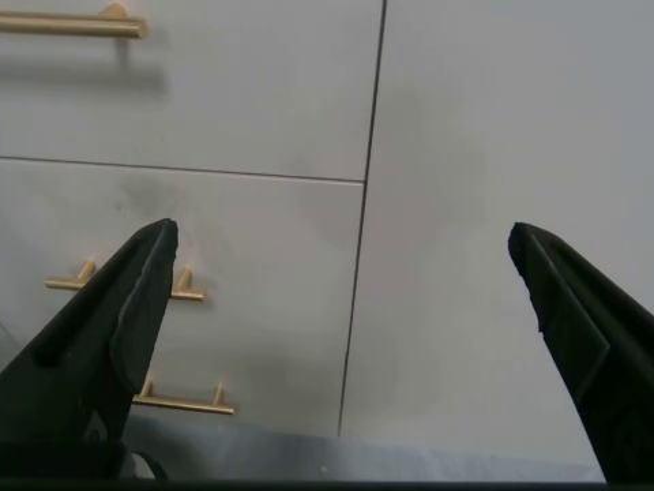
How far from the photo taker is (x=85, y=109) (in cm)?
30.6

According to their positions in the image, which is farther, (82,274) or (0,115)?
(82,274)

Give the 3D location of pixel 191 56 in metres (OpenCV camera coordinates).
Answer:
(-0.086, -0.119, 0.277)

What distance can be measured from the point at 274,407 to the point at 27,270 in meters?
0.38

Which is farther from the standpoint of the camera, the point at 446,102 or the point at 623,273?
the point at 623,273

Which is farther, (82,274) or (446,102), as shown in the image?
(82,274)

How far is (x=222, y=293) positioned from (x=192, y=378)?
211 millimetres

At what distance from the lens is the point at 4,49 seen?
276 millimetres

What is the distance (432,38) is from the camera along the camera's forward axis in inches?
10.34

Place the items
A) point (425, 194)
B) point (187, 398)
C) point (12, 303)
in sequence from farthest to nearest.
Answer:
point (187, 398) → point (12, 303) → point (425, 194)

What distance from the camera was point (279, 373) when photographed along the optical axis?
22.69 inches

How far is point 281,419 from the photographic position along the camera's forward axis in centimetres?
69.5

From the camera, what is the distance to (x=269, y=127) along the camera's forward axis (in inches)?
12.28

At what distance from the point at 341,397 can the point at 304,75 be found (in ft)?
1.54

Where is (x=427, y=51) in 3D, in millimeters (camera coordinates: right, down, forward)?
(60, -117, 268)

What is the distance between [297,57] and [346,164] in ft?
0.28

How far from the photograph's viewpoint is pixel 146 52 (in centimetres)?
27.5

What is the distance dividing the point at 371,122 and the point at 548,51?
0.11 meters

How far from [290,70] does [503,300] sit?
11.98 inches

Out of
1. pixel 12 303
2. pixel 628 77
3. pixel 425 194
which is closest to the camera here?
pixel 628 77

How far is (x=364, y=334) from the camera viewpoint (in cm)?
50.2

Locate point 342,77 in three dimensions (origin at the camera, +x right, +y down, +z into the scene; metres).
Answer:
(0.009, -0.107, 0.283)

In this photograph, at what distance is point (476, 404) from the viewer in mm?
611
